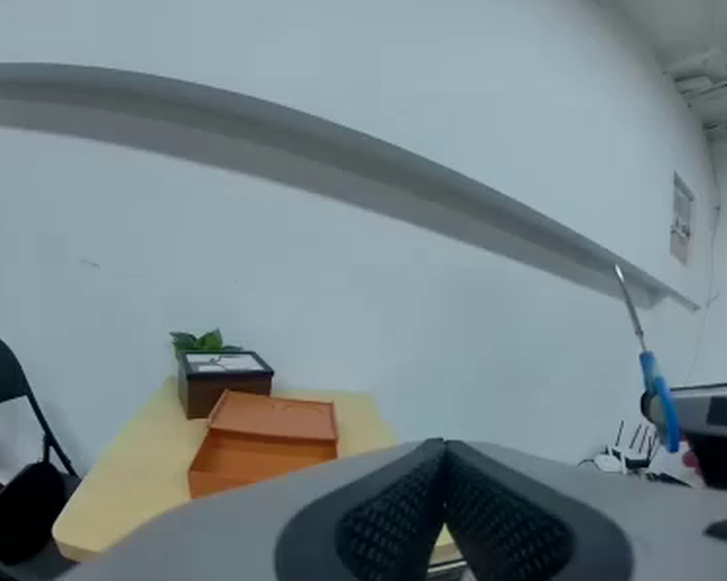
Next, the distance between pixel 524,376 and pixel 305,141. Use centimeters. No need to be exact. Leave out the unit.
125
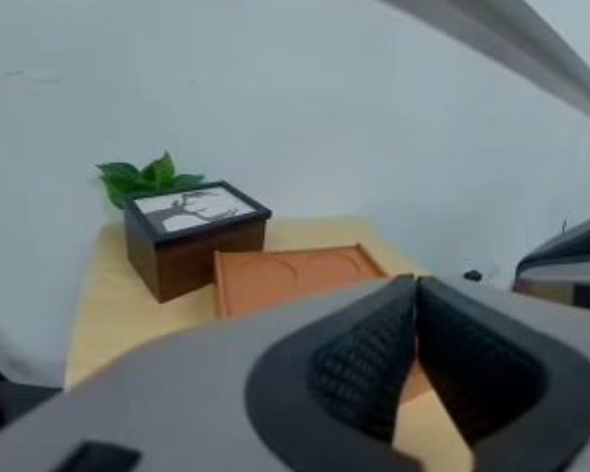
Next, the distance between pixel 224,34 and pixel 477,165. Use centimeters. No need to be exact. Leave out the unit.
94
